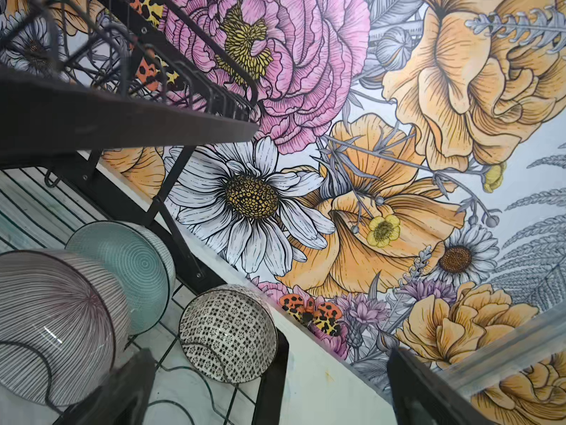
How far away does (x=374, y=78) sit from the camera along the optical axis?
38.5 cm

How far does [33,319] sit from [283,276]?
0.38 meters

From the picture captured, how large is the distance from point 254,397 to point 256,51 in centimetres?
46.8

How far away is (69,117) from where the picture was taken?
60 millimetres

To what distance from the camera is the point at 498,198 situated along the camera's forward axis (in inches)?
16.47

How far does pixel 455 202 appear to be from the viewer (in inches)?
16.77

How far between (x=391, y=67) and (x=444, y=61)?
0.07m

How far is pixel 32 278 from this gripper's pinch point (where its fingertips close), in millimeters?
215

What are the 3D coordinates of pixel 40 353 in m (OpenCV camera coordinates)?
(-0.197, 0.106, 0.177)

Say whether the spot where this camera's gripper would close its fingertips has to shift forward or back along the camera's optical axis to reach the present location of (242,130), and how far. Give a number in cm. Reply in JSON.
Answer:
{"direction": "forward", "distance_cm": 11.8}

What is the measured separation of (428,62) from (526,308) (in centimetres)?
46.4

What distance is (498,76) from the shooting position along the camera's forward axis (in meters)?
0.37

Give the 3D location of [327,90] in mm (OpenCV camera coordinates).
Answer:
(70, -181, 395)

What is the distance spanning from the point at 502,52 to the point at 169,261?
513 millimetres

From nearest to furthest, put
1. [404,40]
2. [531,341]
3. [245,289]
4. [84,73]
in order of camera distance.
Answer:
[245,289] < [404,40] < [84,73] < [531,341]

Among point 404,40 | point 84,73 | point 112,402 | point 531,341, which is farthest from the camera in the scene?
point 531,341

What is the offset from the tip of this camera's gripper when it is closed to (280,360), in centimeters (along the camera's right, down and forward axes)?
(0.2, 12.8, 21.4)

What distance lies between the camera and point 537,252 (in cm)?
43.8

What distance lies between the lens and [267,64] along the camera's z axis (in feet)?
1.29

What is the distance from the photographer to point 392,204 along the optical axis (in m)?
0.44

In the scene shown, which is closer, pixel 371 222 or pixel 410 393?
pixel 410 393

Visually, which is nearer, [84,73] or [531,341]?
[84,73]

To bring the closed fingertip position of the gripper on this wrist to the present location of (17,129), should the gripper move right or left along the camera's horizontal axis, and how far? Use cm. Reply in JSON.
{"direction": "left", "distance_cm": 5.4}

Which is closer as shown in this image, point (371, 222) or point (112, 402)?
point (112, 402)

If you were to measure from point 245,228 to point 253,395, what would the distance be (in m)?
0.27

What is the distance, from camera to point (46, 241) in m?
0.26

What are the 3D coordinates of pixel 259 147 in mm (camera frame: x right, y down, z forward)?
(-43, -106, 428)
